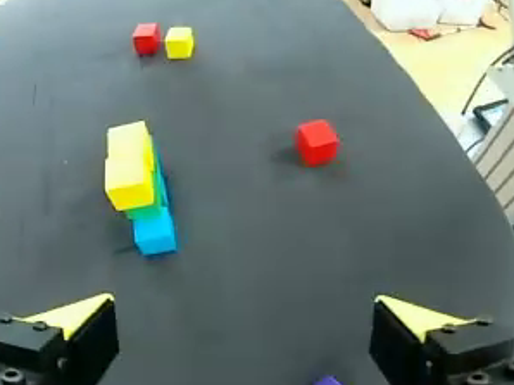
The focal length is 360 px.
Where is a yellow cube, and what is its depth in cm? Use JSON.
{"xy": [128, 178], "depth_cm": 25.3}
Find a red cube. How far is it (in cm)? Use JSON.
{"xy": [316, 138], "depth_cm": 34.6}
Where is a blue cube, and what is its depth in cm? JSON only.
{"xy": [154, 230], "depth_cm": 29.1}
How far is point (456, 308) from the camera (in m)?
0.270
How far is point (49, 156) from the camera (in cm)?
38.0
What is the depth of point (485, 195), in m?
0.336
